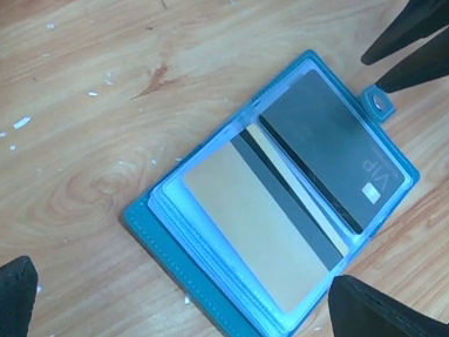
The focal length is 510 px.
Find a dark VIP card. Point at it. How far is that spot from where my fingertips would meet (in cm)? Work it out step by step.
Where the fingertips would meet: pixel (182, 284), depth ≈ 14.9 cm
Dark VIP card: pixel (319, 133), depth ≈ 28.2 cm
Forward = object depth − fingertip depth = 28.2 − 14.9 = 13.3 cm
Right of the fingertips ≈ 7.6 cm
Down from the fingertips ≈ -6.7 cm
Distance = √(forward² + right² + down²) = √(13.3² + 7.6² + (-6.7)²) = 16.7 cm
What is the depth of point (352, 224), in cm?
27.6
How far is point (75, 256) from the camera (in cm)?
23.4
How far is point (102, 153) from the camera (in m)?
0.249
